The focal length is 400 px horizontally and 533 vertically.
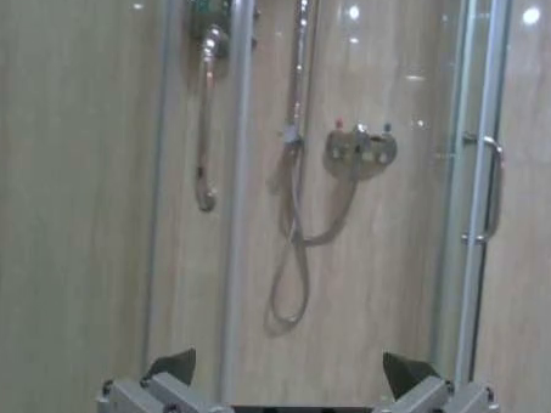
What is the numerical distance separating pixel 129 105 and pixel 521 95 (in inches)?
44.29

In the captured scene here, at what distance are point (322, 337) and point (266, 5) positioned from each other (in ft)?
2.732

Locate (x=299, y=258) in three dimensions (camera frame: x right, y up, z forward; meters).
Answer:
(0.080, -0.126, 1.285)

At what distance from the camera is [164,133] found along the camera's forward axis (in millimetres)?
498

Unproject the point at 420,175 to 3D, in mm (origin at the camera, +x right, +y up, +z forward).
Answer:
(443, 70, 1219)

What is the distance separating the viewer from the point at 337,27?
50.75 inches

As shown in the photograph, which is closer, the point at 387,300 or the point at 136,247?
the point at 136,247

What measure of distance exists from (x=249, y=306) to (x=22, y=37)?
0.915 meters

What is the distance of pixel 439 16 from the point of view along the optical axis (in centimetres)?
122.8

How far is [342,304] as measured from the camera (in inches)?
49.25

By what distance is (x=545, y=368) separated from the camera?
3.702 ft

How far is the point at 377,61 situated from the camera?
4.136 feet

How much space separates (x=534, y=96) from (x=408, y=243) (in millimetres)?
474

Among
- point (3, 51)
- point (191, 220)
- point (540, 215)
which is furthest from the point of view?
point (540, 215)

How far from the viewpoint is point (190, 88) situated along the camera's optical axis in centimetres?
49.9

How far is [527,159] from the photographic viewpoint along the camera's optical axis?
1160 millimetres

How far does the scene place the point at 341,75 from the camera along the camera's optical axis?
1.282 meters

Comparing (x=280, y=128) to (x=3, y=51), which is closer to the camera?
(x=3, y=51)

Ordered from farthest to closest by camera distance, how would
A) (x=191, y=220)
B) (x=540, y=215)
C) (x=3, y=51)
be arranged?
(x=540, y=215)
(x=3, y=51)
(x=191, y=220)

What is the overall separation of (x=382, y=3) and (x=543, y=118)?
20.99 inches

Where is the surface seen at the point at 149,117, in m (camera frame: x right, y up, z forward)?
(-0.161, 0.085, 0.508)
